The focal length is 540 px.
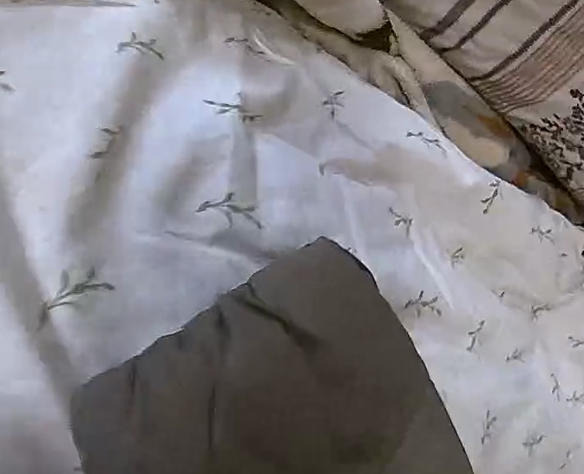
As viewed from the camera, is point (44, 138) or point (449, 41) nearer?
point (44, 138)

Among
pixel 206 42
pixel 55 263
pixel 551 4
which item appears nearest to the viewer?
pixel 55 263

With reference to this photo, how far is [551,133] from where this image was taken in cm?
30.7

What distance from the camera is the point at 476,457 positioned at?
23.4 cm

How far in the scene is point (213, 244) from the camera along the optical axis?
0.176 m

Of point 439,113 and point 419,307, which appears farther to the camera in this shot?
point 439,113

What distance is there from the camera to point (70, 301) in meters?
0.127

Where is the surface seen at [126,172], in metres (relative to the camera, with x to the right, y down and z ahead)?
(-0.051, -0.022, 0.165)

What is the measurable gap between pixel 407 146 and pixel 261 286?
0.159 meters

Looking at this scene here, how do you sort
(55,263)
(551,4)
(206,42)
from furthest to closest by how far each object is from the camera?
1. (551,4)
2. (206,42)
3. (55,263)

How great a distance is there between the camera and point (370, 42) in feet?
0.977

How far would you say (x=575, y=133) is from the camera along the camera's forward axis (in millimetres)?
298

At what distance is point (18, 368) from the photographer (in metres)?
0.107

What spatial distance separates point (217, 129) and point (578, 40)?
217 millimetres

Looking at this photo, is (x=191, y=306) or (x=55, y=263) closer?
(x=55, y=263)

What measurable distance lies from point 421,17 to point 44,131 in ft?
0.754

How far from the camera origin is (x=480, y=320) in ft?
0.926

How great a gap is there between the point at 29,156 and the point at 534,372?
30.5cm

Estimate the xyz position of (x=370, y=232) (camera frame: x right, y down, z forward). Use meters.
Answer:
(0.036, -0.003, 0.241)

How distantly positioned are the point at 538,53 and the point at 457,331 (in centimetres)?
16.9

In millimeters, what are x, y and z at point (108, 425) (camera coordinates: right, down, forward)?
(-38, 39, 102)

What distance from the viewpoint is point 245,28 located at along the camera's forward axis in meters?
0.253

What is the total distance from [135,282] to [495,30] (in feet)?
0.822
